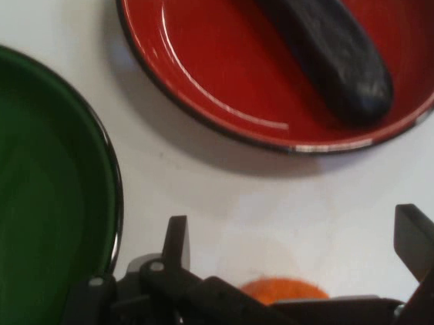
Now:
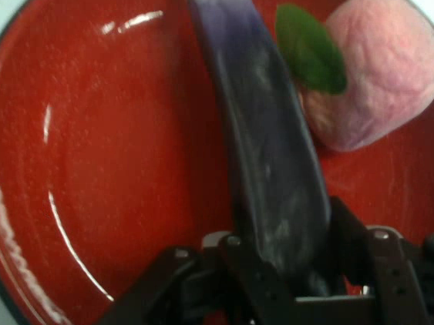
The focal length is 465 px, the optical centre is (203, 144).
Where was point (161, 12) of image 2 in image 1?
out of view
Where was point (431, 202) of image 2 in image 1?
[414, 13]
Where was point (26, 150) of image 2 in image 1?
[154, 46]
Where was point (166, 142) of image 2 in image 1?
[234, 23]
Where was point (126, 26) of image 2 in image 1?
out of view
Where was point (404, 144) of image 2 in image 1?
out of view
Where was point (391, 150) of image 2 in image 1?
out of view
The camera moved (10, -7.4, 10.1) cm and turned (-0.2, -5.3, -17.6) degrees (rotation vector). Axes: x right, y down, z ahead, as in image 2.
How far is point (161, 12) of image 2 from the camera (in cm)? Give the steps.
Match in image 1: out of view, so can't triangulate
Depth ≈ 26.3 cm
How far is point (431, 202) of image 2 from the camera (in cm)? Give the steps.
Match in image 1: (414, 13)
Lens distortion: small
Without the rotation = (414, 13) rotated by (0.2, 5.3, 17.6) degrees = (500, 85)
Parallax in y = 85 − 202 = -117 px
Pixels from centre = 85 − 144 = -59 px
Depth = (focal length × move down − pixels from centre × move ahead) / parallax = (465 × (-7.4) − (-59) × 10.1) / (-117) = (-3441 − (-595.9)) / (-117) = -2845.1 / (-117) = 24.3 cm
